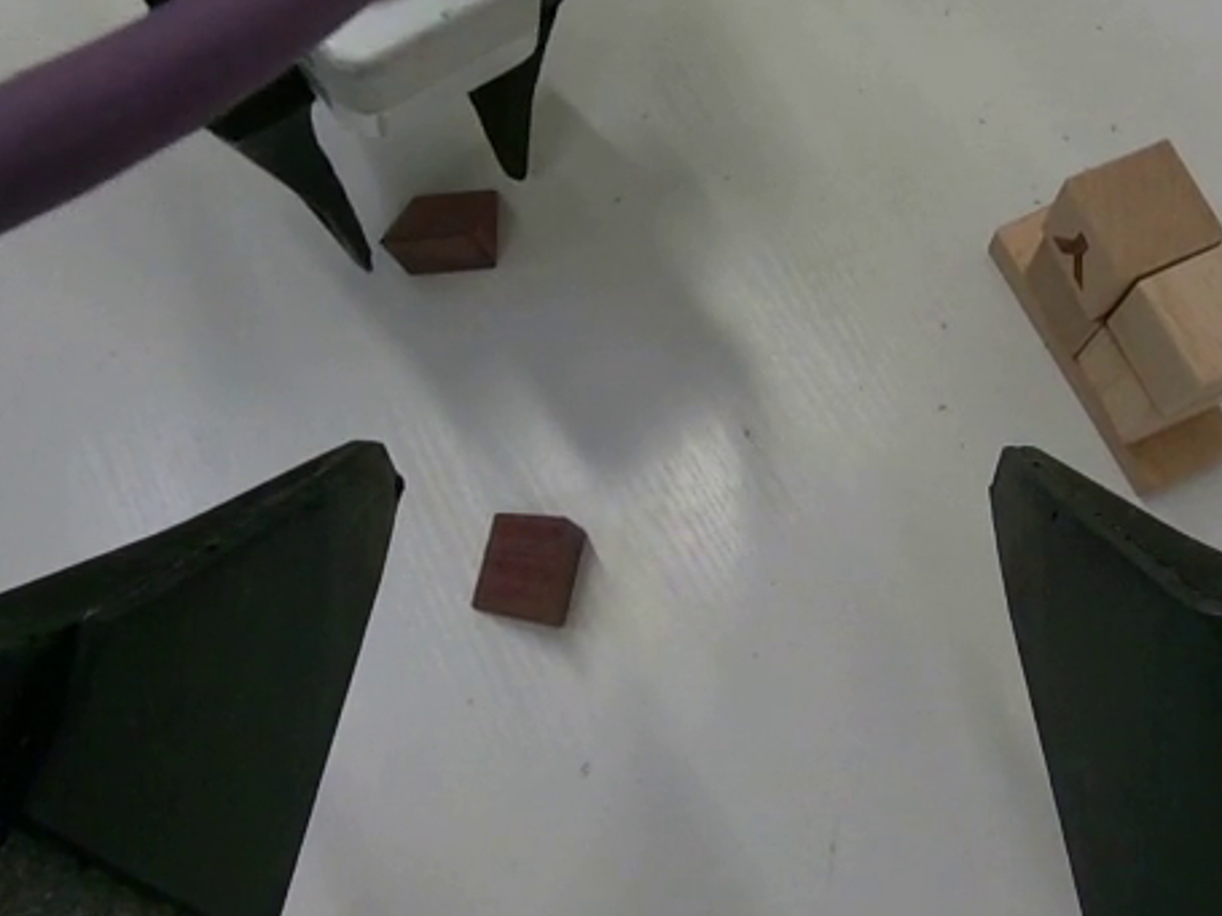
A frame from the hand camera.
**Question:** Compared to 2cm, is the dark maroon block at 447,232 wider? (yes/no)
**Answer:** Yes.

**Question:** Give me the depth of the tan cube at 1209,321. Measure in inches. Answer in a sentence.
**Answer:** In camera coordinates, the tan cube at 1209,321 has a depth of 9.8in.

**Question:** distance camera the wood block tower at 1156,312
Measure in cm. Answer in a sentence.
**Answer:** The z-distance from the camera to the wood block tower at 1156,312 is 25.3cm.

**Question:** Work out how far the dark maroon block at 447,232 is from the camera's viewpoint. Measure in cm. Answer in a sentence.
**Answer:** From the lens, the dark maroon block at 447,232 is about 33.6cm away.

